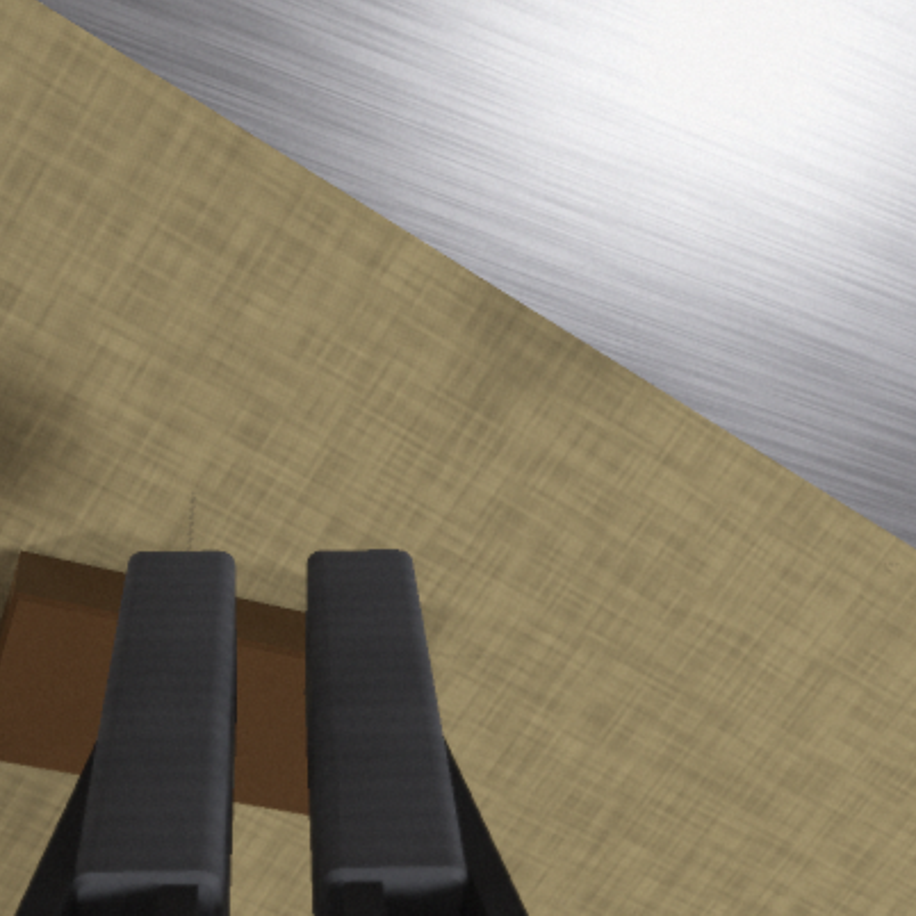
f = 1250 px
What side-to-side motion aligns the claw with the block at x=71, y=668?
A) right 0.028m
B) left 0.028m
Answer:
B) left 0.028m
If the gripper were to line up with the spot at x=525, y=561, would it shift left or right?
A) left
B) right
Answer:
B) right
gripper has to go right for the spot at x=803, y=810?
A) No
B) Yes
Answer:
B) Yes
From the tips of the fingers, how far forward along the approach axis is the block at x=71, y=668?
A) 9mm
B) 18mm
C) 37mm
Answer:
C) 37mm
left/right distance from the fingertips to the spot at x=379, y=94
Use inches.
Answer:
Right 0.6in
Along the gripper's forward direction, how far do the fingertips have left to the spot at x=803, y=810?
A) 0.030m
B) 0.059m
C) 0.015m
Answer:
B) 0.059m
